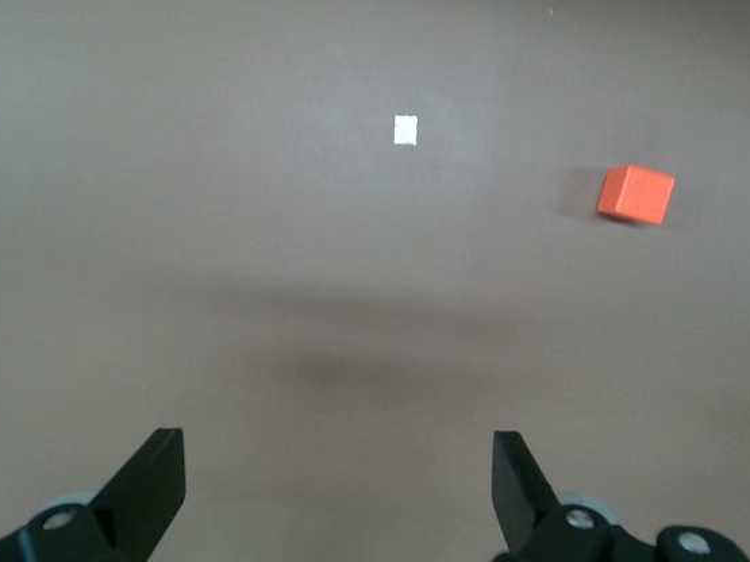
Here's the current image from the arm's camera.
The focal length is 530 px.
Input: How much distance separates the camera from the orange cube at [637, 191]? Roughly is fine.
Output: 52 cm
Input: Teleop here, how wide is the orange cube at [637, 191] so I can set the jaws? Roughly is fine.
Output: 6 cm
